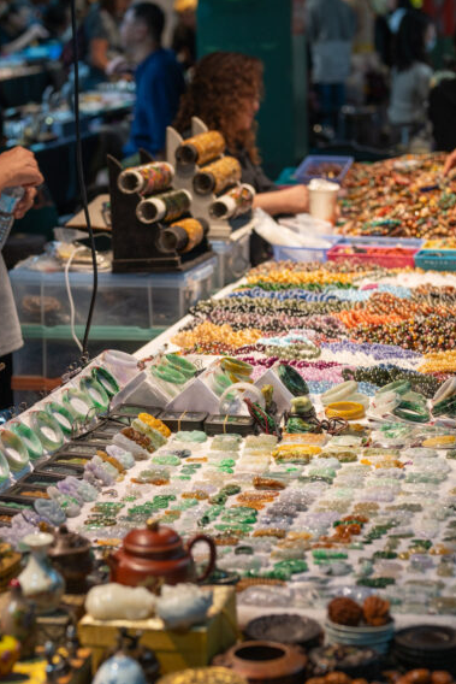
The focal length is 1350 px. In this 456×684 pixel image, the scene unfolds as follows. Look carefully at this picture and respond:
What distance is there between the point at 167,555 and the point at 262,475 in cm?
84

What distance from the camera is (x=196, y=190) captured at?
494 cm

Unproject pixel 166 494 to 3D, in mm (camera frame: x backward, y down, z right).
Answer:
(-2932, 328, -132)

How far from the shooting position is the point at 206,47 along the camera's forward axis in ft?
29.9

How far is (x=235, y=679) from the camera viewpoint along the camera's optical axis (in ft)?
6.75

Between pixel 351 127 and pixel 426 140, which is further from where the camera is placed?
pixel 351 127

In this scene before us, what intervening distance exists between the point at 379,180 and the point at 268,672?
181 inches

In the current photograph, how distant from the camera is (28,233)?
7.99 meters

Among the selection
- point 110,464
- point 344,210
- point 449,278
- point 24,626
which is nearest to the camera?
point 24,626

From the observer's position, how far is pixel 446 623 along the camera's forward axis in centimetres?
229

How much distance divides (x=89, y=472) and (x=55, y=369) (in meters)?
1.65

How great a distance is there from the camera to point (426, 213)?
5.65 metres

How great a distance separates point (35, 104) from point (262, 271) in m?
7.61

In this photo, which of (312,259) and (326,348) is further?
(312,259)

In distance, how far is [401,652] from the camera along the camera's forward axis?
216 cm

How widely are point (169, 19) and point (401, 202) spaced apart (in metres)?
8.43

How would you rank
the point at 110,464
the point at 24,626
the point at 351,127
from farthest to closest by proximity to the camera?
the point at 351,127 → the point at 110,464 → the point at 24,626

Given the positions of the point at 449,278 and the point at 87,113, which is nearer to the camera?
the point at 449,278

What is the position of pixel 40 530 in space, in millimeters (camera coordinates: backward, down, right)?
(-2559, 352, -351)

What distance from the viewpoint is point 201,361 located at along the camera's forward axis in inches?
153

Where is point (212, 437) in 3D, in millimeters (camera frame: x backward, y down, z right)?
(-3311, 233, -38)

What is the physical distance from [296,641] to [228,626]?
115 millimetres

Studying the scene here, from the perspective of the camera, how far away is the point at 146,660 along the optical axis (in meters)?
2.11
